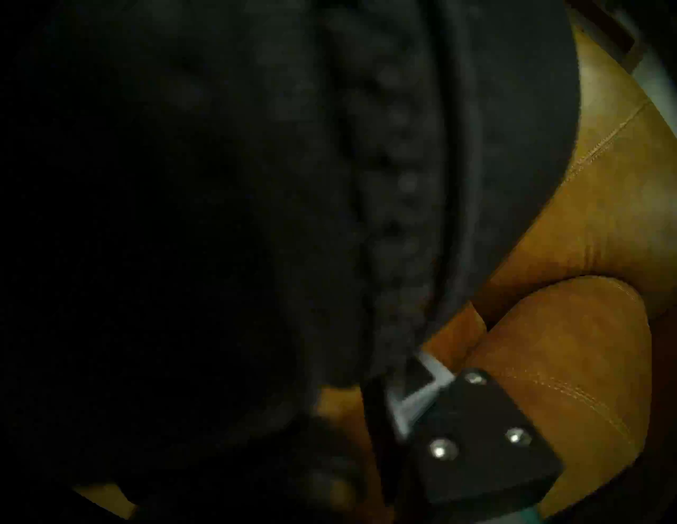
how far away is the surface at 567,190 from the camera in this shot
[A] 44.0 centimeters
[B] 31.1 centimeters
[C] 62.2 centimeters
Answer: B
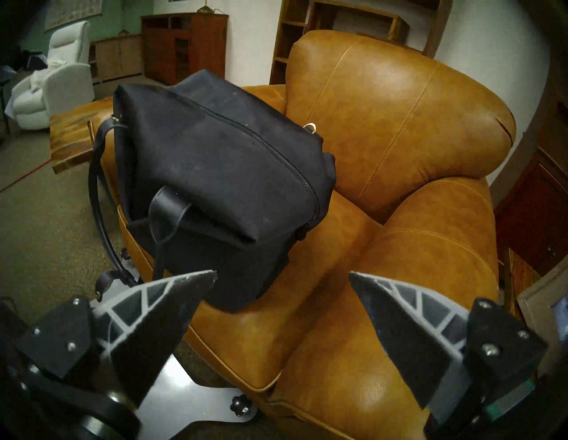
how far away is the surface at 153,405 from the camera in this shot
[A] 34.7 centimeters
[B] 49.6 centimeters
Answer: B
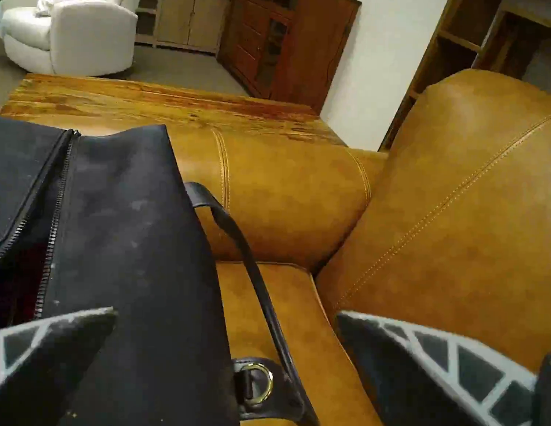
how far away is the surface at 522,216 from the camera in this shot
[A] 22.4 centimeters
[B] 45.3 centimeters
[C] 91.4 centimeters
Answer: B
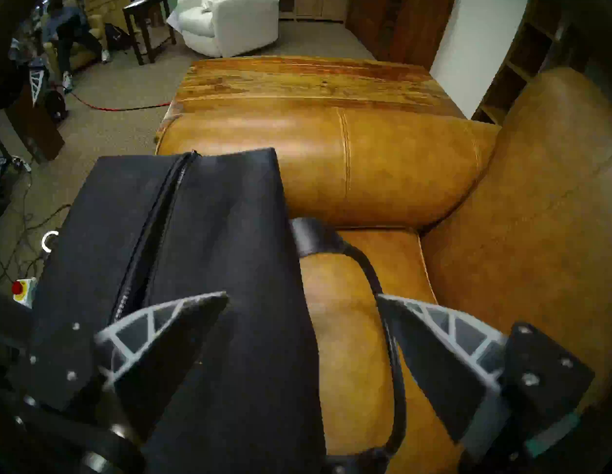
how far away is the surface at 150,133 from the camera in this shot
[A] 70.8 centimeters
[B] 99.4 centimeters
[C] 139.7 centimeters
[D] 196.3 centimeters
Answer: C
